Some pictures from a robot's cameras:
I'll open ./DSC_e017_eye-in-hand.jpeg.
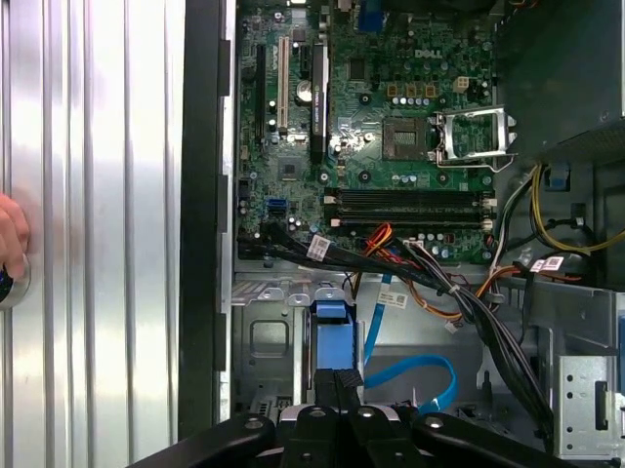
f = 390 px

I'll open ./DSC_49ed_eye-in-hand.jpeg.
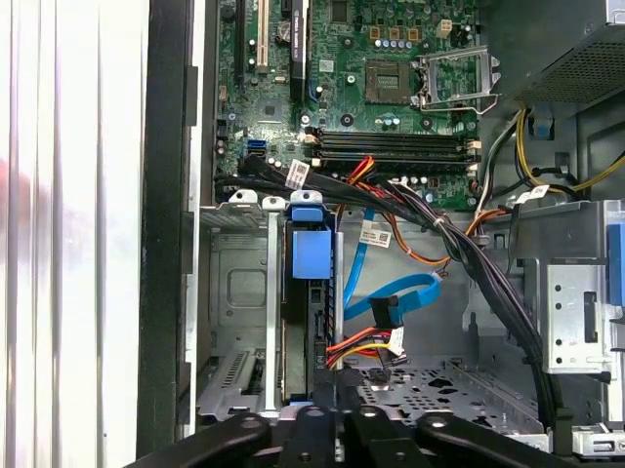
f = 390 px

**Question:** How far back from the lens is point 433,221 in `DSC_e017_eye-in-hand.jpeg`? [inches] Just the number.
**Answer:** 14.2

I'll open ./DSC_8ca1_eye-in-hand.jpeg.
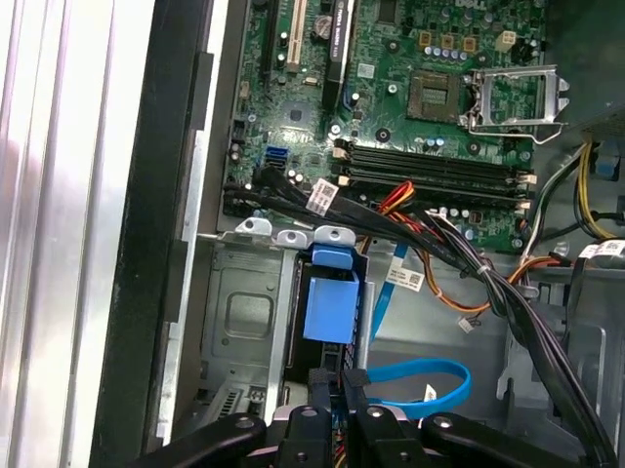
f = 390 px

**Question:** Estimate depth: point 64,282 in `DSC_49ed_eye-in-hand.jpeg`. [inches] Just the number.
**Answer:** 14.0

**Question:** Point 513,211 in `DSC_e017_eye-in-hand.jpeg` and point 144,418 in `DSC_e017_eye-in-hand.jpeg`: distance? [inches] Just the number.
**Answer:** 16.2

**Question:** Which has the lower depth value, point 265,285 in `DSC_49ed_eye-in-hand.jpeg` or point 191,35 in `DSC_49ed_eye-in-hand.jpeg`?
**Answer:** point 191,35 in `DSC_49ed_eye-in-hand.jpeg`

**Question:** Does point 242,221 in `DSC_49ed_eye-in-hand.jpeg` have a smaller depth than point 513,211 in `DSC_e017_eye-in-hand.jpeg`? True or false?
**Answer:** true

